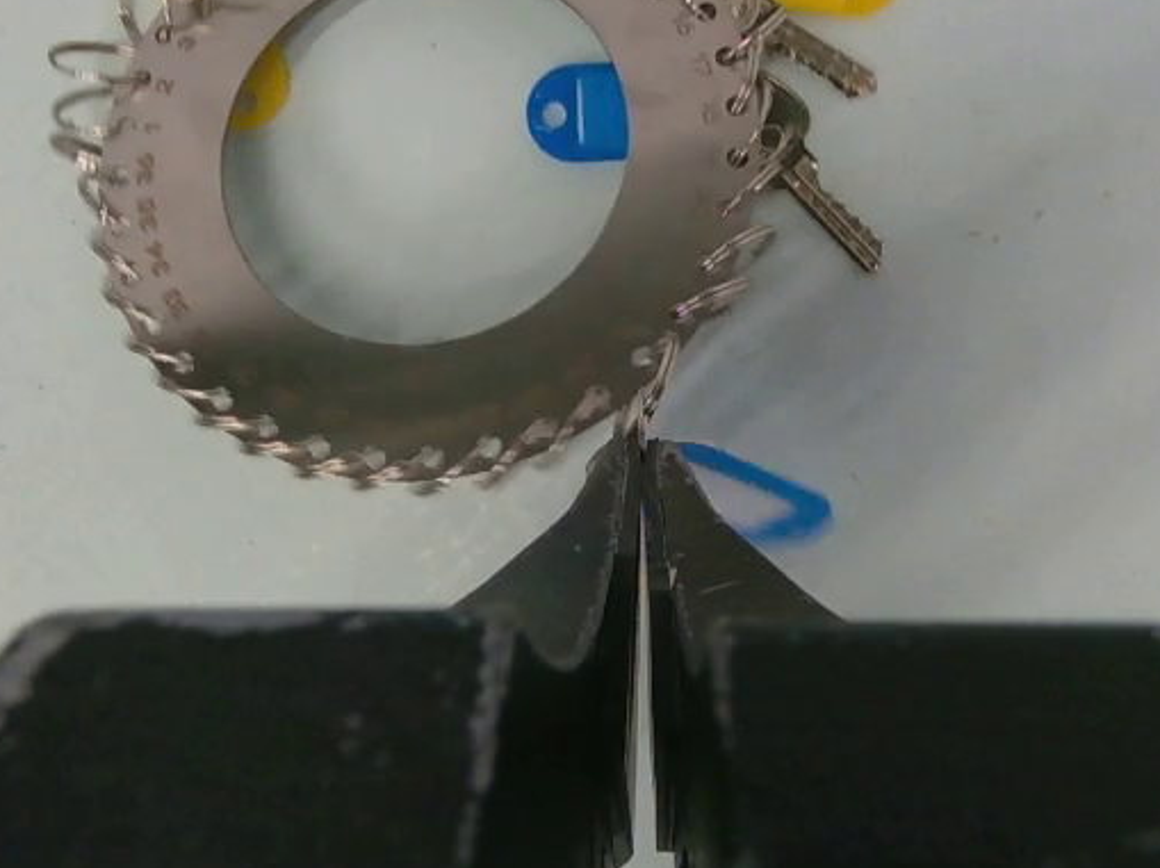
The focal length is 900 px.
Operator: relative to the blue tag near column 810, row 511, is the blue-tagged key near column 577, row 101 left or right in the picture?
Robot: left
Operator: To head to the blue tag, should the blue-tagged key move down or up in the image?
Robot: down
Operator: Looking at this image, is the blue-tagged key narrow enough for a gripper whose fingers open to 0.05 metres? (Y/N)
Robot: Y
